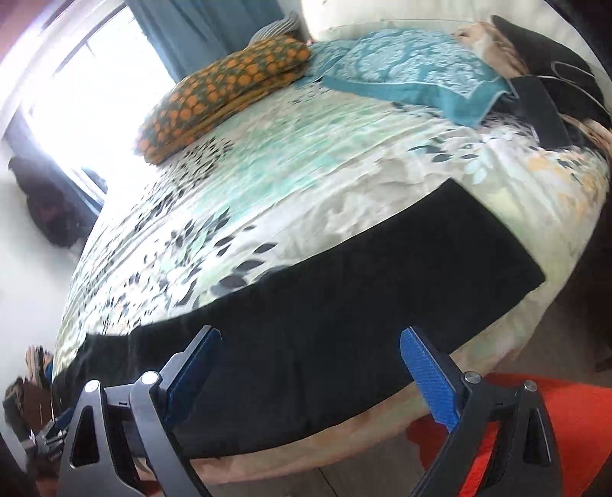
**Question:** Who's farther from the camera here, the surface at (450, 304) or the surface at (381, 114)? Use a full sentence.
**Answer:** Measured from the camera, the farther of the surface at (450, 304) and the surface at (381, 114) is the surface at (381, 114).

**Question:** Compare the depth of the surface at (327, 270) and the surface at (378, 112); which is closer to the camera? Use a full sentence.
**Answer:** Looking at the surface at (327, 270) and the surface at (378, 112), what sits nearer the lens is the surface at (327, 270).

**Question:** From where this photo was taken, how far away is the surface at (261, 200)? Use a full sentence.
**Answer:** The surface at (261, 200) sits 365 millimetres from the camera.

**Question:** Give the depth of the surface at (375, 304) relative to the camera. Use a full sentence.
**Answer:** The camera is separated from the surface at (375, 304) by 190 millimetres.

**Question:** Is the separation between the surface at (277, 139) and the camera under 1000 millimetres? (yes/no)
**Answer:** yes

